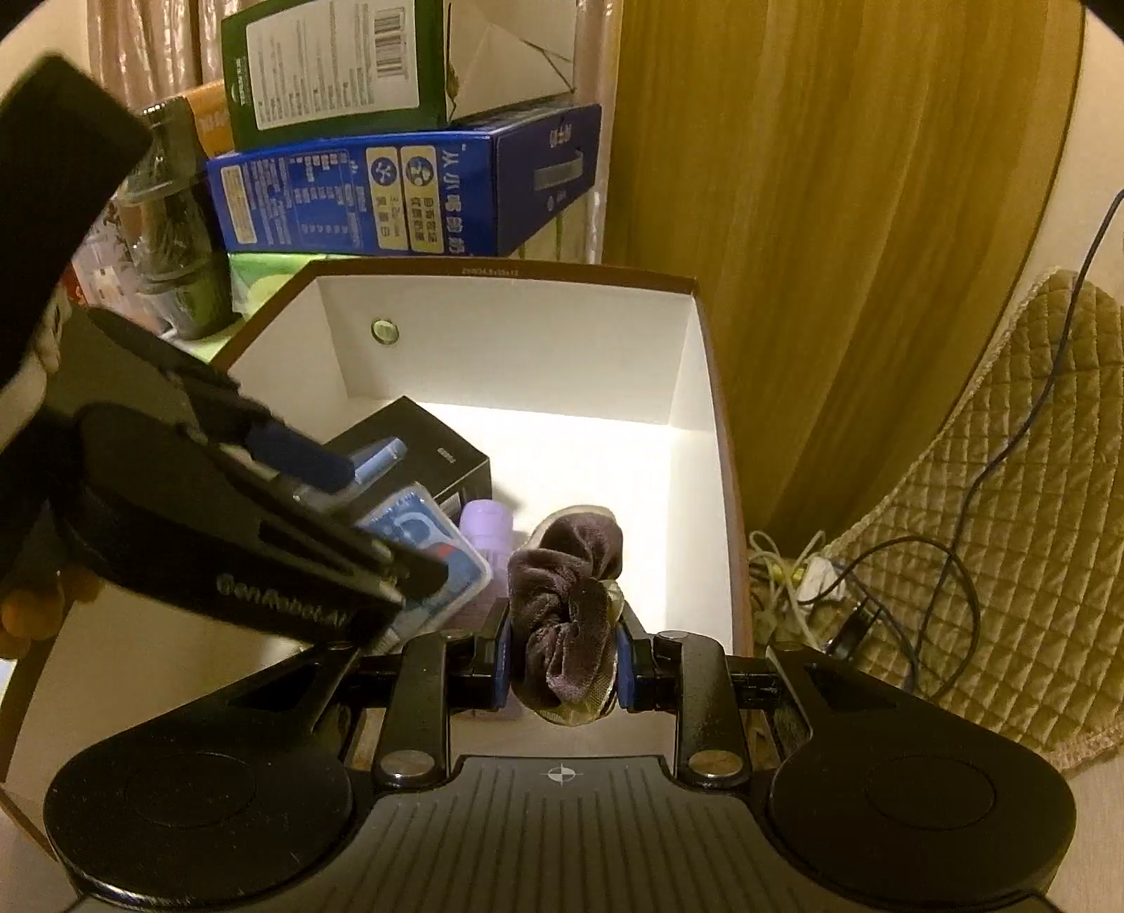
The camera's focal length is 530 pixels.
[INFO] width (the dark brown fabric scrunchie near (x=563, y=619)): 0.03 metres.
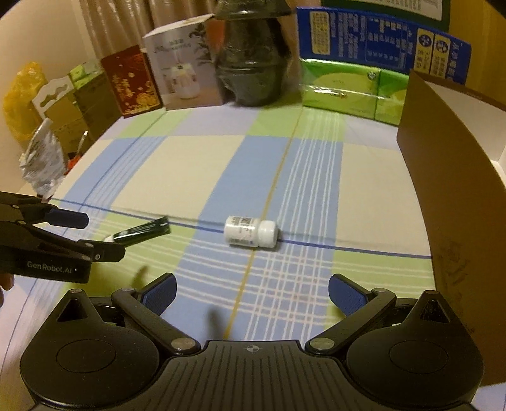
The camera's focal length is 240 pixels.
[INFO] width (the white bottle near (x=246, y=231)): 0.03 metres.
